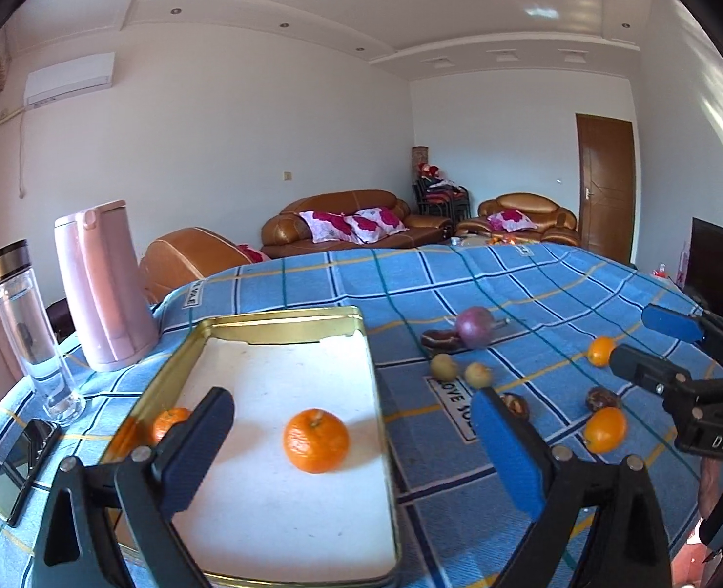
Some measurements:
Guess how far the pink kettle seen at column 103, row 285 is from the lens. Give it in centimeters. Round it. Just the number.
24
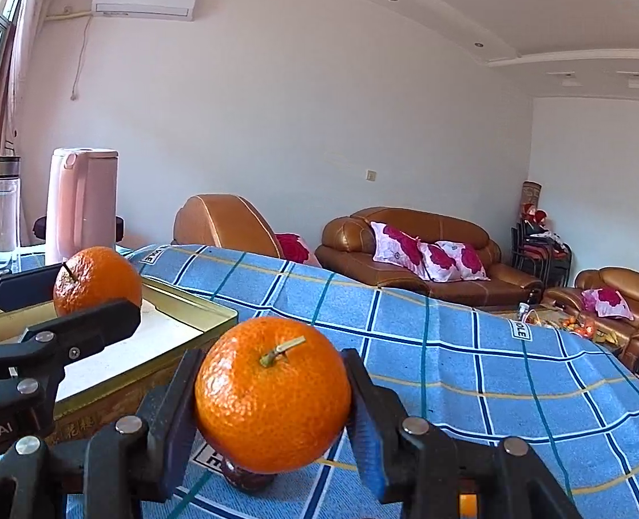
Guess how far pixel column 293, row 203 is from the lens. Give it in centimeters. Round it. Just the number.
282
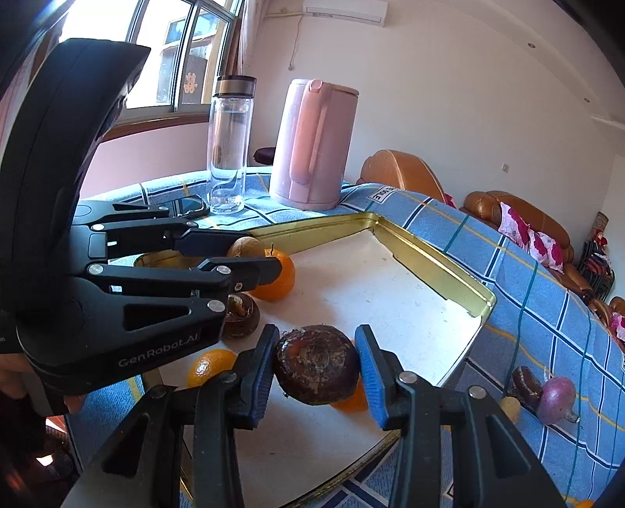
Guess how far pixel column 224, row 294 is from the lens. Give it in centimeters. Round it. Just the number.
10
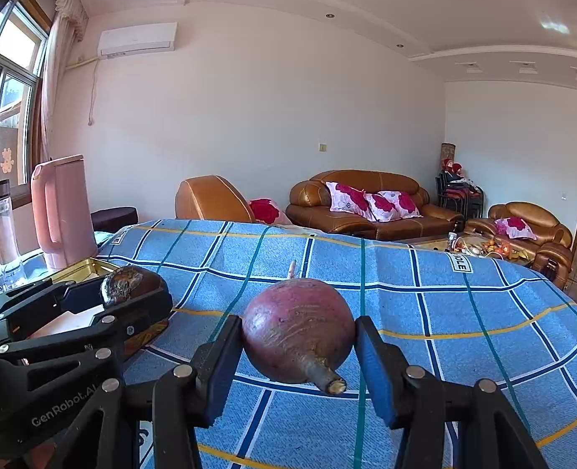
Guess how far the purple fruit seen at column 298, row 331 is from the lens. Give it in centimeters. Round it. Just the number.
9
